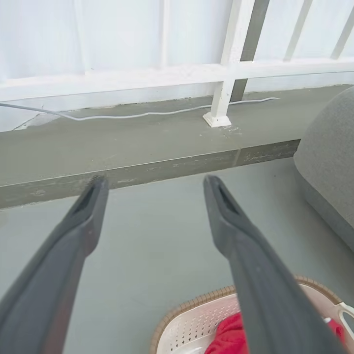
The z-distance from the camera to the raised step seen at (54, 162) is 59.3 cm.
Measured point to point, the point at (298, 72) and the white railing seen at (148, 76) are 47.2 cm apart.
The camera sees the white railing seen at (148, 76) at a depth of 59.9 cm.
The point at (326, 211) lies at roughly 57.3 cm from the camera.
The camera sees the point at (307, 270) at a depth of 54.7 cm.
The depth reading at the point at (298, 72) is 76.3 cm.
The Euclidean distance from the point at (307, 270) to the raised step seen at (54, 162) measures 63.9 cm.
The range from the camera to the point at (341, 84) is 114.1 cm.
